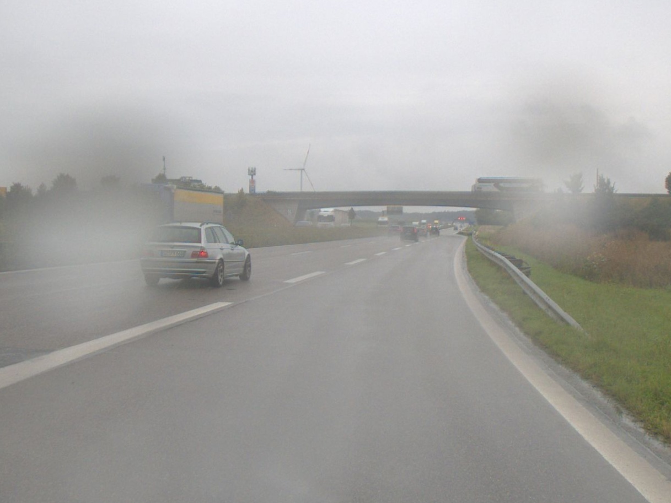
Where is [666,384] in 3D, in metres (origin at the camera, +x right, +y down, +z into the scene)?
(3.08, 1.18, 8.42)

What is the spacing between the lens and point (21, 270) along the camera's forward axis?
25128 mm

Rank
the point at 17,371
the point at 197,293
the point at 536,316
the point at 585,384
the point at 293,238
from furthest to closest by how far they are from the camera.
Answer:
the point at 293,238 > the point at 197,293 > the point at 536,316 > the point at 585,384 > the point at 17,371

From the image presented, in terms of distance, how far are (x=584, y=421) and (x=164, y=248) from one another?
12.1m

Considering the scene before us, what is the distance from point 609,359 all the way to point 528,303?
755 centimetres

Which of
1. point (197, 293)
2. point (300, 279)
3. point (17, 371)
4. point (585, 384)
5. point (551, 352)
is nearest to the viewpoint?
point (17, 371)

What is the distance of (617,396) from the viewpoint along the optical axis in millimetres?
8394

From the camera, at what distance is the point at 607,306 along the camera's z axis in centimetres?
1846

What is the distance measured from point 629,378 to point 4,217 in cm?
2182

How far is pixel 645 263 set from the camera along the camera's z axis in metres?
27.7

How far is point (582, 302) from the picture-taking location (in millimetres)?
18754

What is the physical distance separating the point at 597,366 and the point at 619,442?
10.6ft

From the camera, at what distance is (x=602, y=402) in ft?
26.8

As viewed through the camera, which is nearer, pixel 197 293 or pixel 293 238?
pixel 197 293

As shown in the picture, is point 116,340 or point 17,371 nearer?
point 17,371

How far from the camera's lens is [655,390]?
821 cm

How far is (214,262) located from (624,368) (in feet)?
39.8

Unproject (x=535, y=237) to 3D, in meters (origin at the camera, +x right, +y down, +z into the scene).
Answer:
(12.30, -0.84, 55.06)

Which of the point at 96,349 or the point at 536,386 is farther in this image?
the point at 96,349

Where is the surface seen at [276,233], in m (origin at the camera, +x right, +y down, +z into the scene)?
(-4.03, -1.16, 60.72)

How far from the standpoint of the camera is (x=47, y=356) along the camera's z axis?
932cm

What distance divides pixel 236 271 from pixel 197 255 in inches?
128

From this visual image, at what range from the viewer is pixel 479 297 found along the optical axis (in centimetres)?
1983
